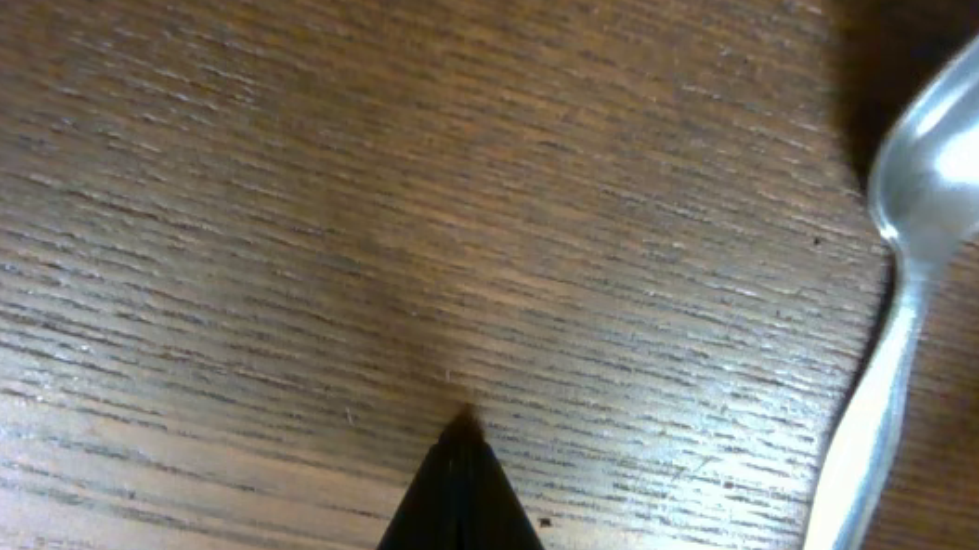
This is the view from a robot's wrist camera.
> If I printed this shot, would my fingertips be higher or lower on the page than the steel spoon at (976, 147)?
lower
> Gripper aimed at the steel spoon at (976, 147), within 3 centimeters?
no
